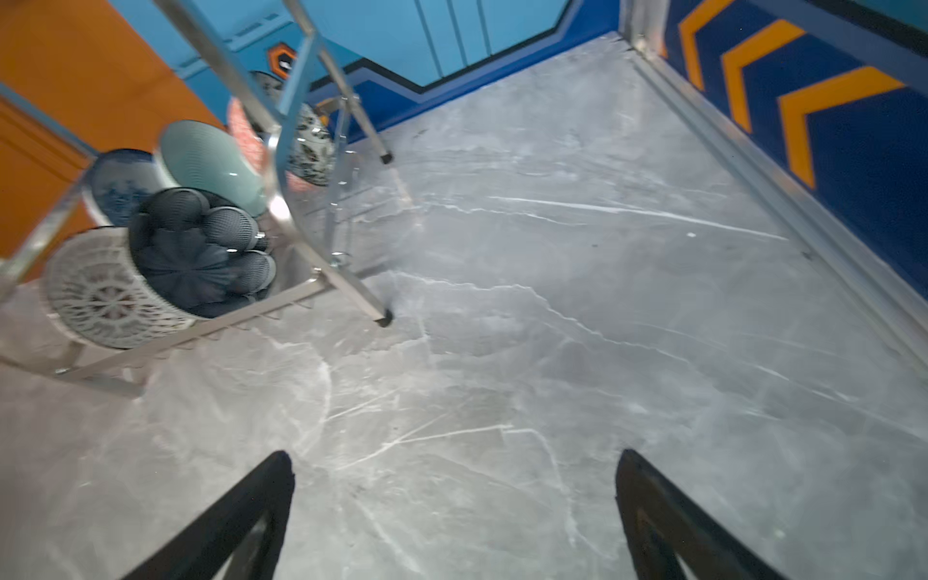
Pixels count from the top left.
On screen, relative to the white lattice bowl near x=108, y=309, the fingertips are lower.
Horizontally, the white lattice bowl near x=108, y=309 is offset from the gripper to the left.
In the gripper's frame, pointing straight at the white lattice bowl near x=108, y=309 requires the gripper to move down.
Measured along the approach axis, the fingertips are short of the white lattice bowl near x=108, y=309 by 0.176 m.
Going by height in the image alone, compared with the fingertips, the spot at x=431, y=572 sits lower.
